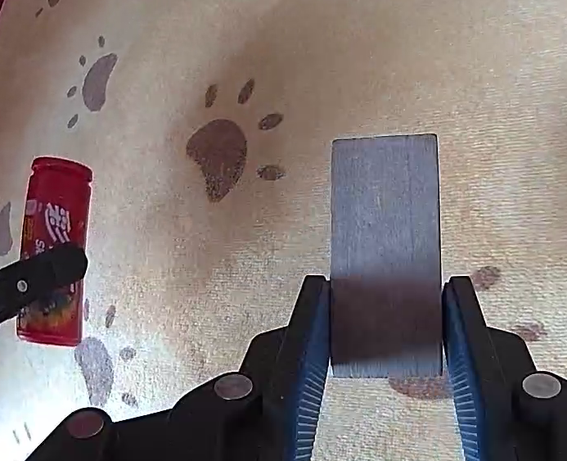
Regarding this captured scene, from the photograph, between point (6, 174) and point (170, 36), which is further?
point (6, 174)

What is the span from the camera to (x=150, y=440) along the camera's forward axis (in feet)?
0.264

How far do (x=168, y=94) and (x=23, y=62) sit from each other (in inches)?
9.46

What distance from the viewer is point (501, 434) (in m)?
0.071

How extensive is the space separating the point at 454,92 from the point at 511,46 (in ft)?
0.108

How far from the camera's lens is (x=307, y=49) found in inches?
9.53

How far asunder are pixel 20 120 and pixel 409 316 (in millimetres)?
407

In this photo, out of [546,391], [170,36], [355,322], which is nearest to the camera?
[546,391]

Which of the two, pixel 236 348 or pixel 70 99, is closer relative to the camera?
pixel 236 348

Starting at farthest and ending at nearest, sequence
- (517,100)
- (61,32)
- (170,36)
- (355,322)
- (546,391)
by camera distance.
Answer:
(61,32) > (170,36) > (517,100) > (355,322) > (546,391)

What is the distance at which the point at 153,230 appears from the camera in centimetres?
27.9

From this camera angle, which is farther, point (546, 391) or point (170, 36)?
point (170, 36)

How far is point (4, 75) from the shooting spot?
44.5 cm

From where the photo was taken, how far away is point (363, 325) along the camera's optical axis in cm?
11.6

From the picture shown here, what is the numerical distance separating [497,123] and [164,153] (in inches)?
7.22

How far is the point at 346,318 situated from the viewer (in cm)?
11.8

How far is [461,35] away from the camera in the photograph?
200 millimetres

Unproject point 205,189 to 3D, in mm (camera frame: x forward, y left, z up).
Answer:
(262, 41, 20)

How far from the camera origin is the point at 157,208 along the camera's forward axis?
0.918ft

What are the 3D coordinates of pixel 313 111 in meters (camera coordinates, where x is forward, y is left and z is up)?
(0.234, -0.014, 0.056)

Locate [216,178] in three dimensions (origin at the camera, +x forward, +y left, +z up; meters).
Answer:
(0.260, 0.035, 0.026)

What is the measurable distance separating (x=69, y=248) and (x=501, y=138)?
0.653 feet

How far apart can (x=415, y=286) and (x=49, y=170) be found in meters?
0.199
